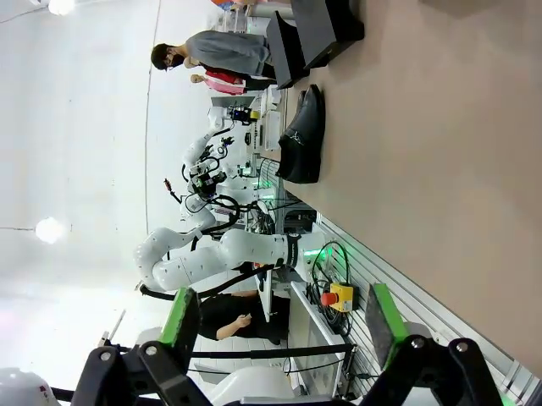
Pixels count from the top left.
Camera distance of the surface at (99, 255)?
Around 4.21m
What is the depth value of the surface at (285, 256)?
Around 1.09m
Estimate how far from the lens the surface at (86, 154) is.
Around 3.96m
The surface at (17, 228) or the surface at (122, 315), farther from camera?
The surface at (17, 228)
What's the spatial distance between the surface at (86, 154) and the surface at (285, 256)?
Around 4.14m
